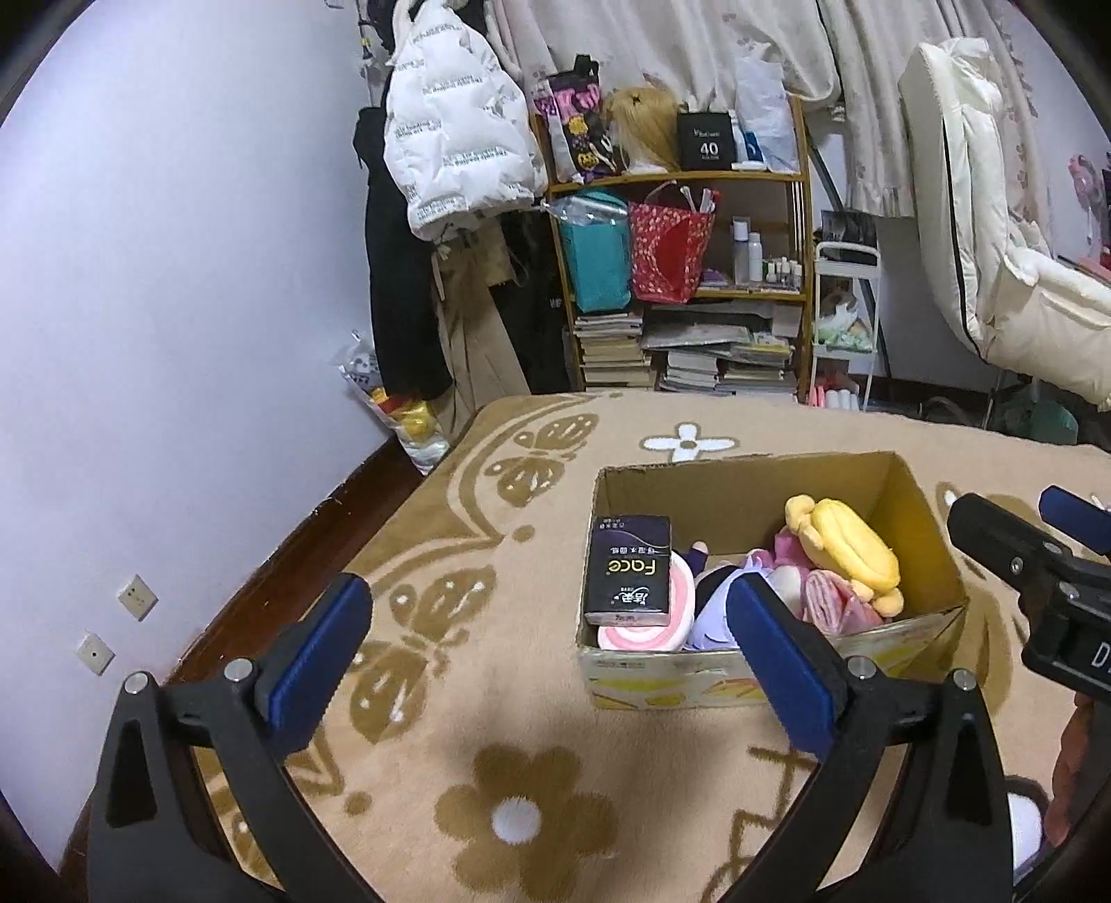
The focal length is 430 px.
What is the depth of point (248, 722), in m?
0.05
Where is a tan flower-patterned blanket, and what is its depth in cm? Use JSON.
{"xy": [487, 730], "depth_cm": 26.4}
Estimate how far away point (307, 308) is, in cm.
100.5
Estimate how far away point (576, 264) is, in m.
1.04
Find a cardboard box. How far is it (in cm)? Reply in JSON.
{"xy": [896, 626], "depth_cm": 16.0}
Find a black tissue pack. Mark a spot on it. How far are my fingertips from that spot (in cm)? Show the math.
Where the fingertips would meet: pixel (548, 565), depth ≈ 13.1 cm
Black tissue pack: pixel (629, 570), depth ≈ 23.0 cm
Ahead = object depth - fingertip depth = 23.0 - 13.1 = 9.9 cm
Right of the fingertips ≈ 4.5 cm
Down from the fingertips ≈ 3.0 cm
Distance = sqrt(ahead^2 + right^2 + down^2) = sqrt(9.9^2 + 4.5^2 + 3.0^2) = 11.3 cm
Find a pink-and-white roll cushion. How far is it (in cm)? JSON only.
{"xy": [646, 636], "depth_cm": 21.9}
